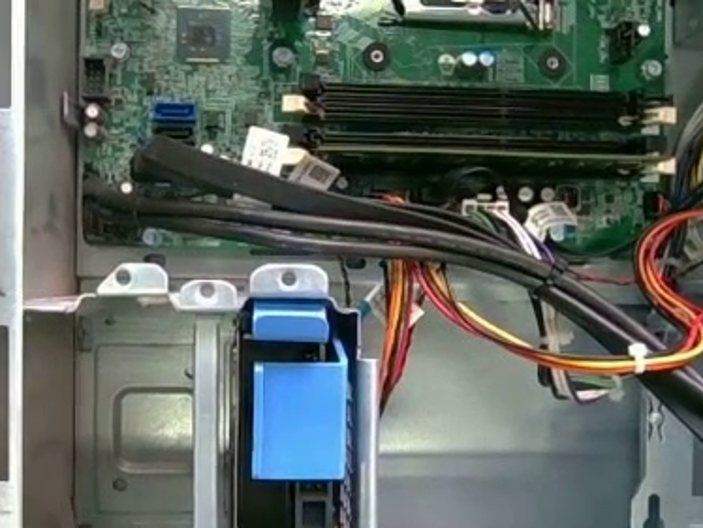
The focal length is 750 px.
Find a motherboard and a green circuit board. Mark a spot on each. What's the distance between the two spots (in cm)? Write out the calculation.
Motherboard: pixel (374, 12), depth ≈ 30.9 cm
Green circuit board: pixel (143, 59), depth ≈ 30.4 cm
Offset across the image ≈ 9.8 cm
Depth offset = 30.9 - 30.4 = 0.5 cm
Distance = sqrt(offset across the image^2 + depth offset^2) = sqrt(9.8^2 + 0.5^2) = 9.8 cm
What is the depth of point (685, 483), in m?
0.28
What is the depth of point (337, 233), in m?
0.24
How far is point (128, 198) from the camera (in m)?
0.27
